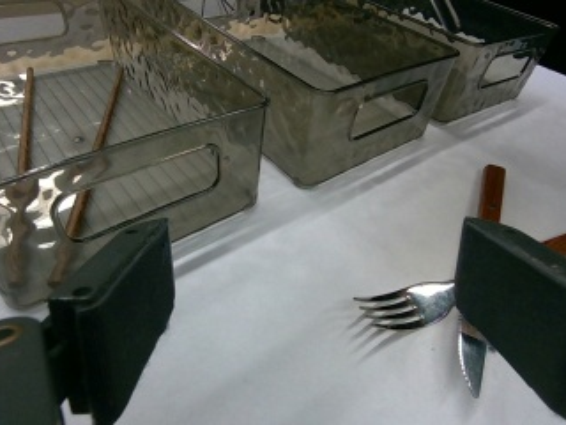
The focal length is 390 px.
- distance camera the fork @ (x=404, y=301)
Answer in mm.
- 214 mm
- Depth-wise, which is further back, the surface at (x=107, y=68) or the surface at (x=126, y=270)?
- the surface at (x=107, y=68)
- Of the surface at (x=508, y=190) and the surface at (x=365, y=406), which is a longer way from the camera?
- the surface at (x=508, y=190)
